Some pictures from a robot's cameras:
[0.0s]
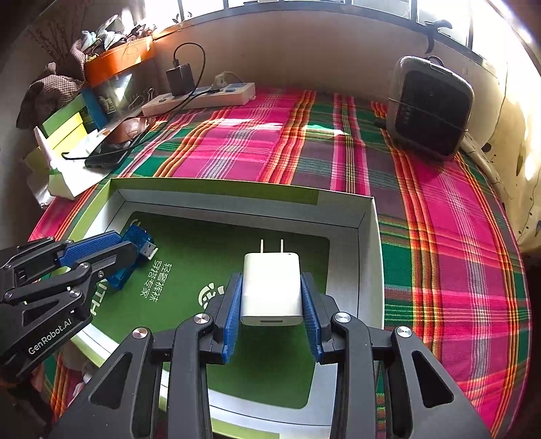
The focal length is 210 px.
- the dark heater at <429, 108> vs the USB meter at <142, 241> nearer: USB meter
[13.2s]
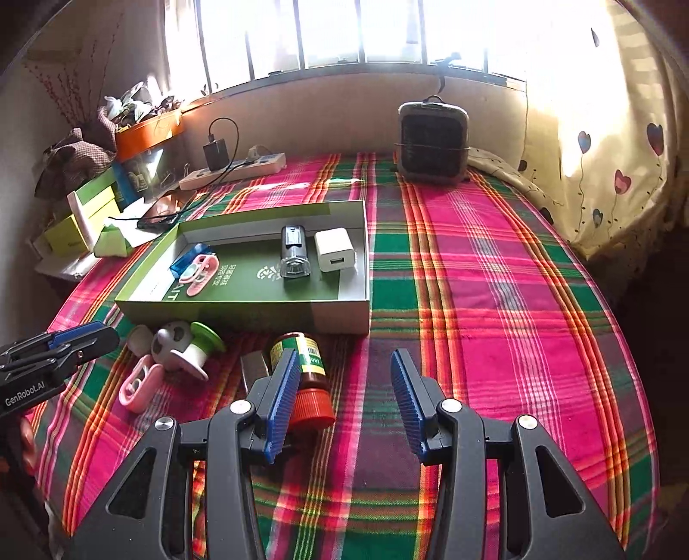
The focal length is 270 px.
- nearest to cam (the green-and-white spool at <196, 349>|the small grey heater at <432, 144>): green-and-white spool
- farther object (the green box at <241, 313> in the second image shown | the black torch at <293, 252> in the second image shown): black torch
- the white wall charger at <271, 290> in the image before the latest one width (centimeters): 3.1
